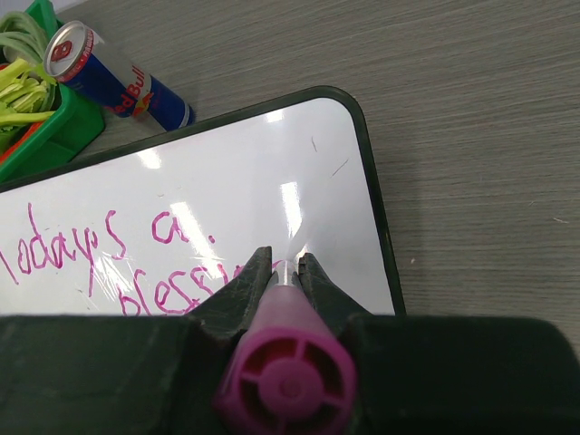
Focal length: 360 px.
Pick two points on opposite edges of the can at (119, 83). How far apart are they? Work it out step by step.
Physical size ~ 4.6 cm
Endpoints: (104, 106), (133, 64)
Apparent size = sqrt((133 - 104)**2 + (106 - 64)**2) = 51 px
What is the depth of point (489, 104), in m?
0.263
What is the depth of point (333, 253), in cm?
19.3
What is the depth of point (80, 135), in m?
0.441
